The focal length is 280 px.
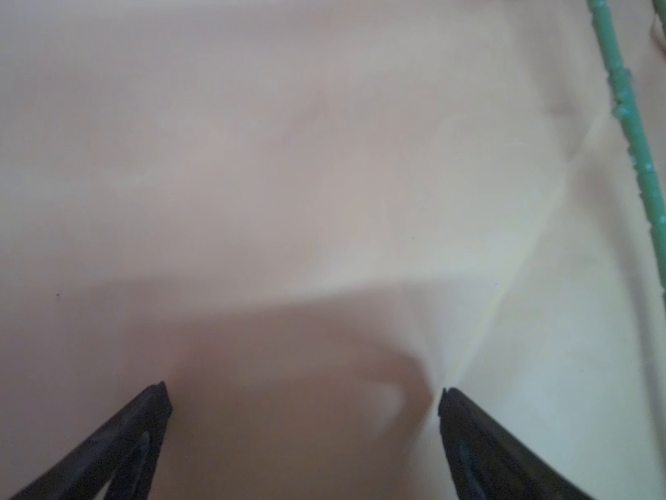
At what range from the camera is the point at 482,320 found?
4.50 inches

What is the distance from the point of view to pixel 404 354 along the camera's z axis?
10.9 cm

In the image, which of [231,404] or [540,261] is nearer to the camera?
[231,404]

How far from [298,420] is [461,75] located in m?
0.146

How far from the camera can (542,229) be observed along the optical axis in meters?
0.122

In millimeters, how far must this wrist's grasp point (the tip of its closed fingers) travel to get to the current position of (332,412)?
15

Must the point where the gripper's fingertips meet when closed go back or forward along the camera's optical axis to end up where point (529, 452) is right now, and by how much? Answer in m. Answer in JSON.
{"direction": "back", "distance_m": 0.023}

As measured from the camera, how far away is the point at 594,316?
12.1 cm

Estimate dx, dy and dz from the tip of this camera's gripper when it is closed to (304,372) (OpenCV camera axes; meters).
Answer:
(0.001, -0.008, 0.008)

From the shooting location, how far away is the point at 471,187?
120mm

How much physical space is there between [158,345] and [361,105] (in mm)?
117

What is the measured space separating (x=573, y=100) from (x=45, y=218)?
0.220 m

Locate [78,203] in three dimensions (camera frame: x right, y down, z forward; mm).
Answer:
(-96, -17, 94)

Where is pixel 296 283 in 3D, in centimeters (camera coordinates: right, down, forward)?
(-1.5, 1.1, 10.5)

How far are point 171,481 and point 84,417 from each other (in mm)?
36

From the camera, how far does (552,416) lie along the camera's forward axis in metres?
0.115

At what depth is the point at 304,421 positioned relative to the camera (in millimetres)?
100

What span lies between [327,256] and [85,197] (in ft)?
0.308

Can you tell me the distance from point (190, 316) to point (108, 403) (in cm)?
3.8

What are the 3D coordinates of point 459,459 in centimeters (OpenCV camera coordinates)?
(3.7, 5.8, 9.0)

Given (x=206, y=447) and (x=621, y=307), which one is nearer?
(x=206, y=447)

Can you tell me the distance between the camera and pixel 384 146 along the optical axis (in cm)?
11.6

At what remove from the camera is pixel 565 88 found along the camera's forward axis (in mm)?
134

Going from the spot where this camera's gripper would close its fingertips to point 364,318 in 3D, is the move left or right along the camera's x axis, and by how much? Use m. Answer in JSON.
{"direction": "right", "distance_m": 0.023}

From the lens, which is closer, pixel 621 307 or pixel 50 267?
pixel 50 267
